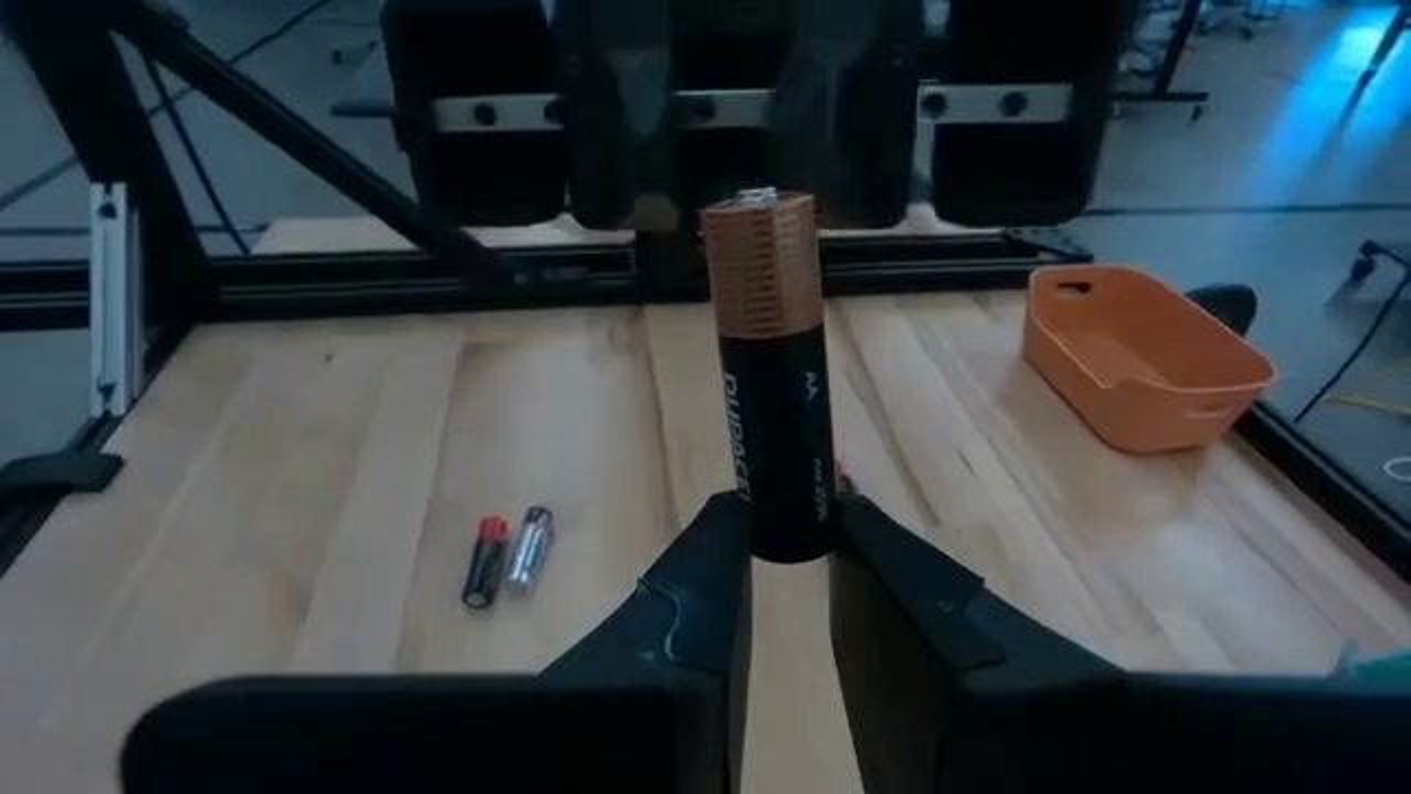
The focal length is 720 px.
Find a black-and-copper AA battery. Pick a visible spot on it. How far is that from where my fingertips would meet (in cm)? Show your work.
Where the fingertips would meet: at (779, 523), depth ≈ 10.9 cm
Black-and-copper AA battery: at (761, 376), depth ≈ 9.2 cm
Ahead = object depth - fingertip depth = 9.2 - 10.9 = -1.7 cm
Right of the fingertips ≈ -0.4 cm
Down from the fingertips ≈ -2.2 cm
Straight-line distance = sqrt(ahead^2 + right^2 + down^2) = sqrt((-1.7)^2 + (-0.4)^2 + (-2.2)^2) = 2.8 cm
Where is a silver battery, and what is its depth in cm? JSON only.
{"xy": [525, 548], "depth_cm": 35.9}
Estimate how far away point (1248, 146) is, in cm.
371.4
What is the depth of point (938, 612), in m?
0.068
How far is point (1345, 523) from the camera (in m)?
0.411
